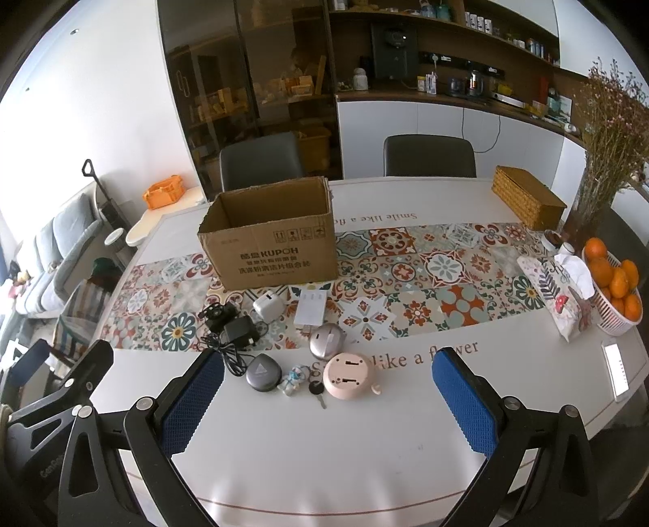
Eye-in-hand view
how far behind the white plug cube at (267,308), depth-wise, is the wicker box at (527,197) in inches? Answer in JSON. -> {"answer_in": 4.6}
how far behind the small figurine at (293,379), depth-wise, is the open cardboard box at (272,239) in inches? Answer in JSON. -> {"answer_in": 2.5}
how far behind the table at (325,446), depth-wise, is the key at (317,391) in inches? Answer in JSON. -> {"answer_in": 2.1}
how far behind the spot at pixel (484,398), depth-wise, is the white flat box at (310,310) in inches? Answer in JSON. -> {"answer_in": 13.9}
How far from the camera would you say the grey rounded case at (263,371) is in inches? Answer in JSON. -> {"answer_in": 13.4}
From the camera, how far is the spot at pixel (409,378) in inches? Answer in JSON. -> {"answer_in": 13.3}
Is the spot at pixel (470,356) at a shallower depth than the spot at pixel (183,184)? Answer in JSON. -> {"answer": true}
